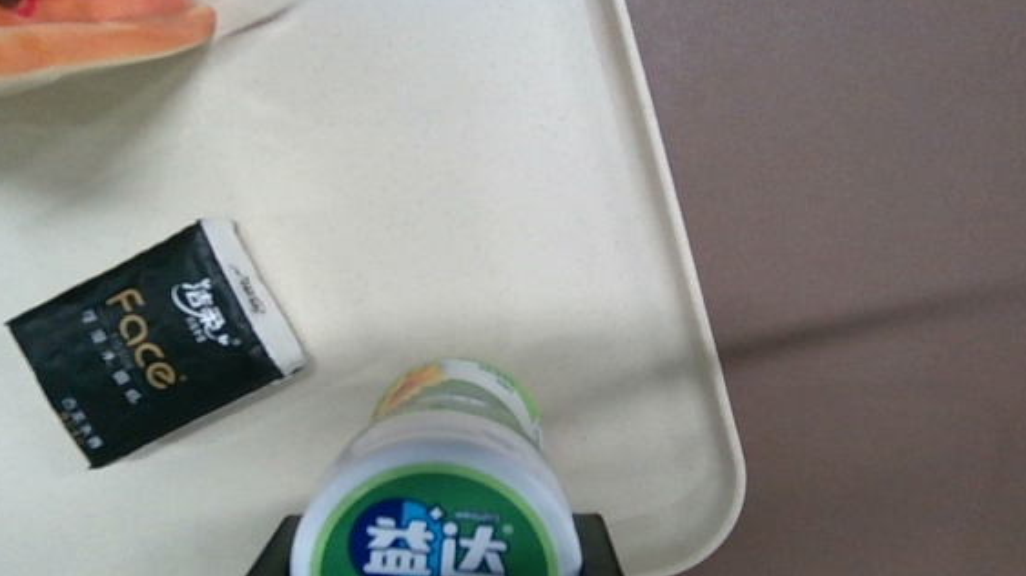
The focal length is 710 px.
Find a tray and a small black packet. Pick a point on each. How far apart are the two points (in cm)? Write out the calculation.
Tray: pixel (430, 148), depth ≈ 22.4 cm
Small black packet: pixel (175, 334), depth ≈ 21.2 cm
Offset in the image plane ≈ 9.6 cm
Depth offset = 22.4 − 21.2 = 1.2 cm
Distance = √(offset in the image plane² + depth offset²) = √(9.6² + 1.2²) = 9.7 cm
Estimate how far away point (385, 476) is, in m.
0.127
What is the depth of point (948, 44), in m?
0.211
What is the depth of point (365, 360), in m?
0.236
